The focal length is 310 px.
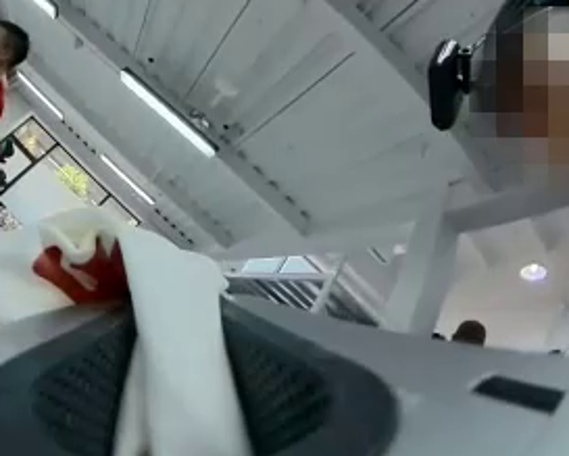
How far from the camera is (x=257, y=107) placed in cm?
260.3

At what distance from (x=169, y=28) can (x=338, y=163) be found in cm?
188.4

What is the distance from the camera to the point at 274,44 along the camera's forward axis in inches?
78.82

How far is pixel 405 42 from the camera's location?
5.467 feet

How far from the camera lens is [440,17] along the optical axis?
1465mm

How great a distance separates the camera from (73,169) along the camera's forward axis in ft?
15.216

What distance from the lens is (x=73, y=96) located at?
12.377 feet

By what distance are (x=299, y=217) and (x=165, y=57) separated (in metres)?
2.211

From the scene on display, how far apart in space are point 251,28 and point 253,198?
224.3 cm

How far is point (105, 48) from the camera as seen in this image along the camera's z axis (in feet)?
8.205

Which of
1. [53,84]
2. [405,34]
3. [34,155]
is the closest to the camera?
[405,34]

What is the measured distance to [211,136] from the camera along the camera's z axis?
312.9cm

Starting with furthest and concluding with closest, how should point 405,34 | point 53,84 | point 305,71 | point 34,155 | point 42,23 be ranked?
point 34,155, point 53,84, point 42,23, point 305,71, point 405,34

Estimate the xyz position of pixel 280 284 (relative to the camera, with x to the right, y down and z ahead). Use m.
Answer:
(-0.024, 0.420, 2.478)

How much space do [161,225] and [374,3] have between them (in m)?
4.676

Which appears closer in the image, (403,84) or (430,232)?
(403,84)

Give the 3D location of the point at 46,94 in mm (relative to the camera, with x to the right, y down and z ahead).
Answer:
(-3727, -2022, 3724)

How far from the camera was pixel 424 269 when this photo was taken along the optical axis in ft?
6.850

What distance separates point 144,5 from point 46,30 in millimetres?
2175

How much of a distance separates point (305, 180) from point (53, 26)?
12.074 feet

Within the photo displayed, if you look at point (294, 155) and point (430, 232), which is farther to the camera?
point (294, 155)

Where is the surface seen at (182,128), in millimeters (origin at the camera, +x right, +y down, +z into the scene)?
(-894, -890, 2642)

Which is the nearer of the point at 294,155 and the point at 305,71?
the point at 305,71
